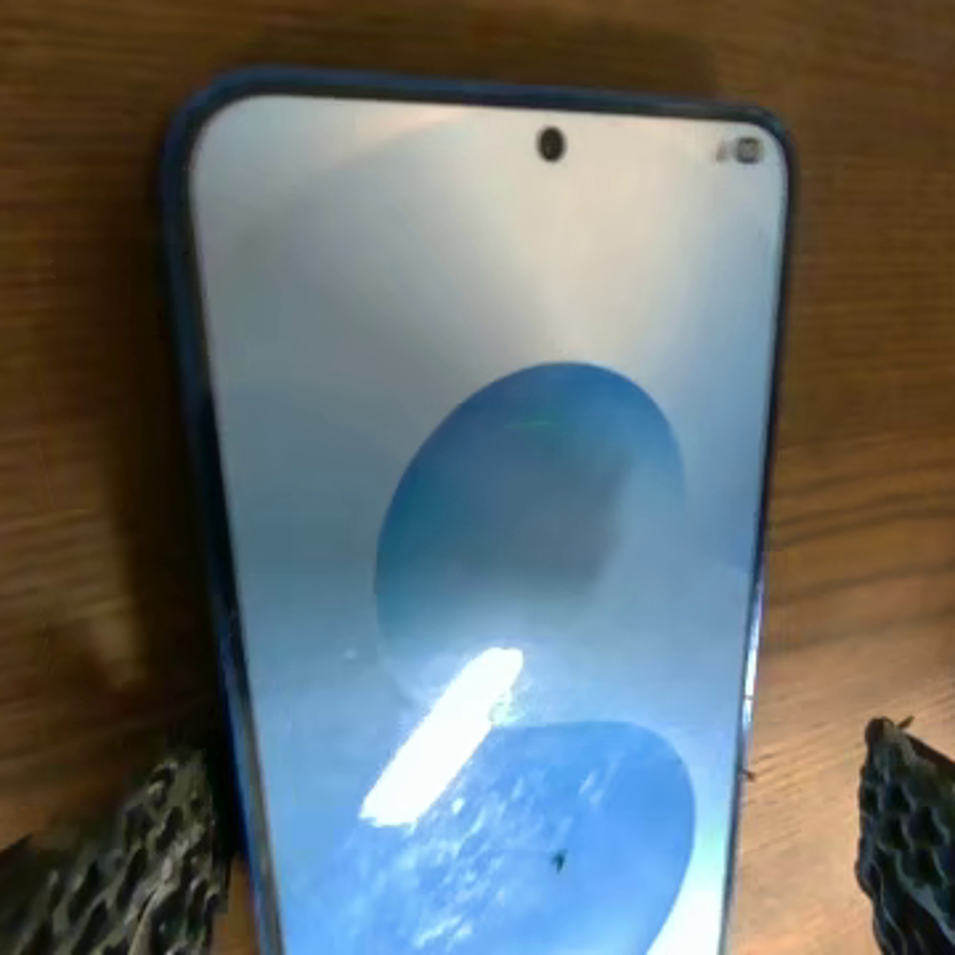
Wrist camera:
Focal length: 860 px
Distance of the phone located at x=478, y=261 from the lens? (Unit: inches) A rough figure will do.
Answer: 3
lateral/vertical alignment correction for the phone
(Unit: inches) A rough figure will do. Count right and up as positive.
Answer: 0, 2
